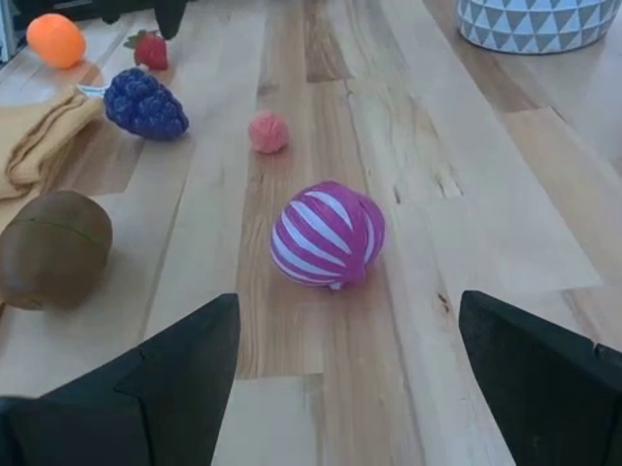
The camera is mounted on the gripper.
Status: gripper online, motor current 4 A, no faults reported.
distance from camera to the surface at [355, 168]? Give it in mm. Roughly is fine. 274 mm
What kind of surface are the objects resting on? They are resting on a light wooden tabletop made of joined planks.
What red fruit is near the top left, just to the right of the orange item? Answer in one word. Strawberry
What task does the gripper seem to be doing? The gripper seems to be reaching toward a purple and white striped object to pick it up.
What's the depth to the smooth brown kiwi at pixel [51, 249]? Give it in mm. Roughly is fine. 202 mm
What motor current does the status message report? 4 A
